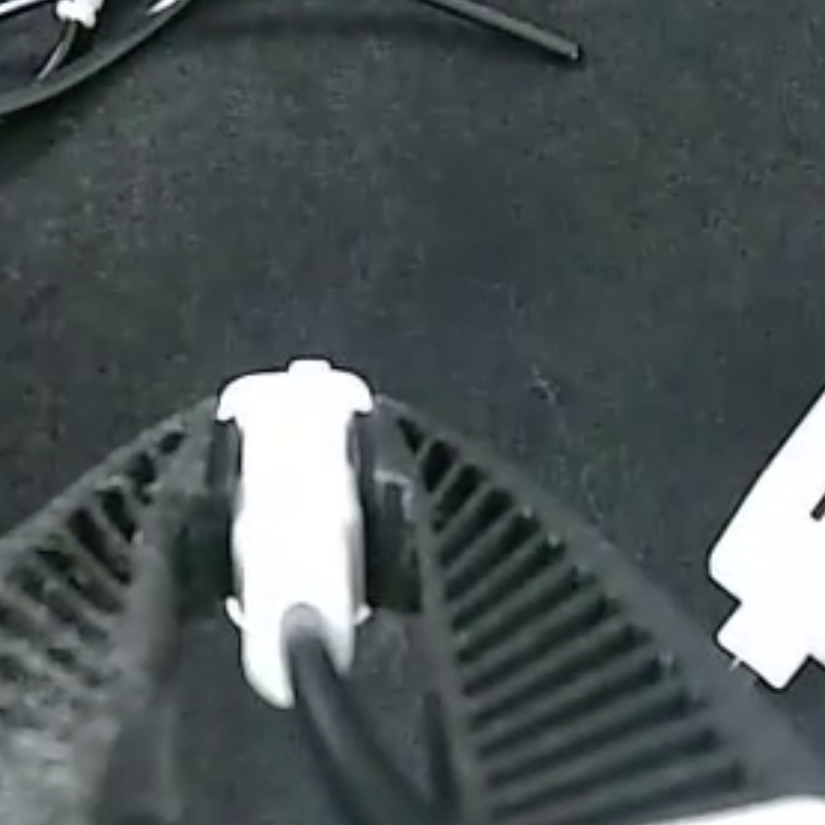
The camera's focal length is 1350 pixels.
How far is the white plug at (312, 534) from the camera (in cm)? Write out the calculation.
Physical size ≈ 1.2 cm
Endpoints: (230, 534), (364, 534)
Size in the image = 364 − 230 = 134 px
Depth = focal length × physical size ÷ size in the image = 1350 × 1.2 ÷ 134 = 12.1 cm
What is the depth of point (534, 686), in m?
0.094
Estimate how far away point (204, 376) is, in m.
0.236
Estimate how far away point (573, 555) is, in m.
0.108
